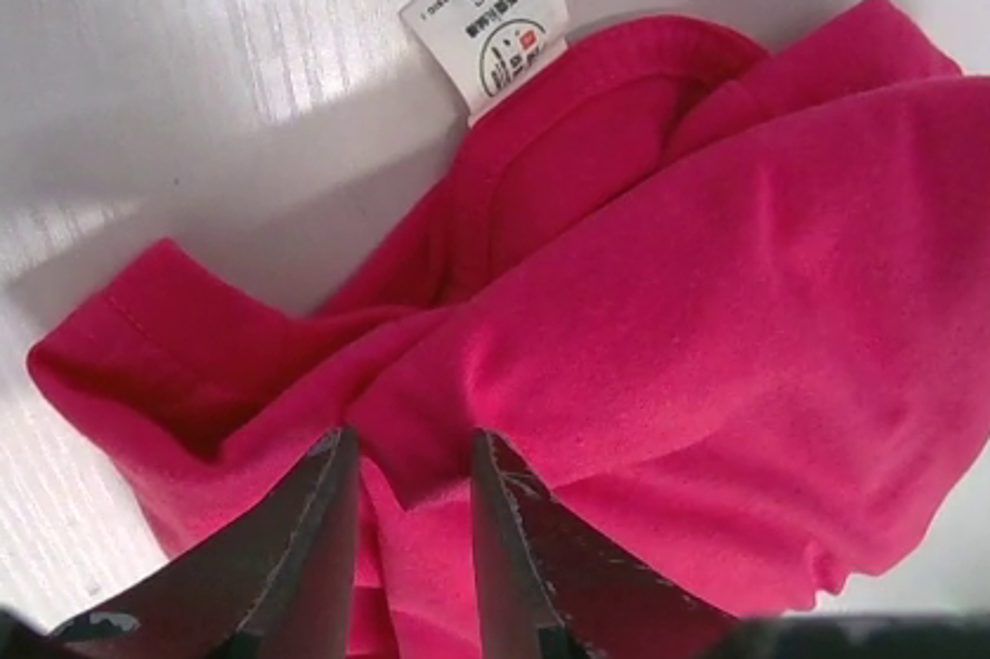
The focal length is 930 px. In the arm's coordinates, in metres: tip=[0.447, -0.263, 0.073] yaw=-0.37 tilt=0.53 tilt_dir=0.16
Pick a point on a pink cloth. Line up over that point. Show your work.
Pink cloth: at (733, 277)
Spot straight below the gripper: (403, 432)
Offset right in the image ≈ 0.060 m
Offset up in the image ≈ 0.017 m
Image right, in the arm's axes = (cos(yaw), sin(yaw)) = (cos(-0.37), sin(-0.37)) = (0.932, -0.362)
Image up, in the arm's axes = (-sin(yaw), cos(yaw)) = (0.362, 0.932)
Move = offset right · image right + offset up · image up = 0.060 · (0.932, -0.362) + 0.017 · (0.362, 0.932) = (0.062, -0.006) m
Target = tip + move = (0.447, -0.263) + (0.062, -0.006) = (0.509, -0.269) m
Distance to move = √(0.062² + (-0.006)²) = 0.062 m
Already lined up (within 0.02 m)? 0.062 ≥ 0.02, so no
